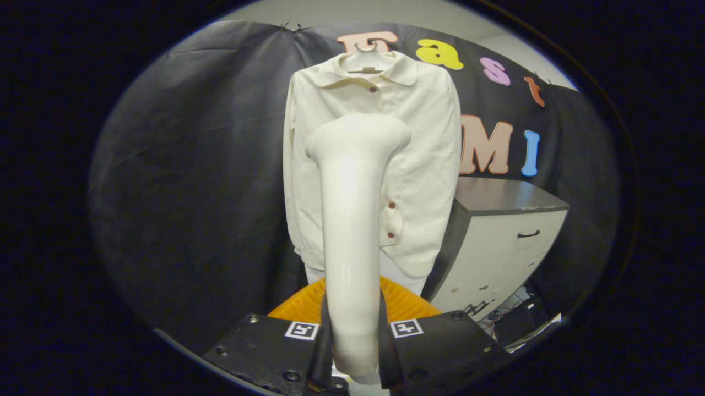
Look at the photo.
**Question:** How far is the cream buttoned shirt at 423,165 located from the cream plastic garment steamer at 352,219? [mm]
**Answer:** 290 mm

**Question:** How far does the cream buttoned shirt at 423,165 lie from the point of view of this shot? [mm]
**Answer:** 335 mm

**Question:** For the log: distance between point 427,323 and point 356,260? [mm]
**Answer:** 55 mm

**Question:** The cream plastic garment steamer at 352,219 is how far from the camera? [mm]
**Answer:** 100 mm

**Question:** which of point 287,259 and point 427,323 does the camera see from farther away
**Answer:** Point 287,259

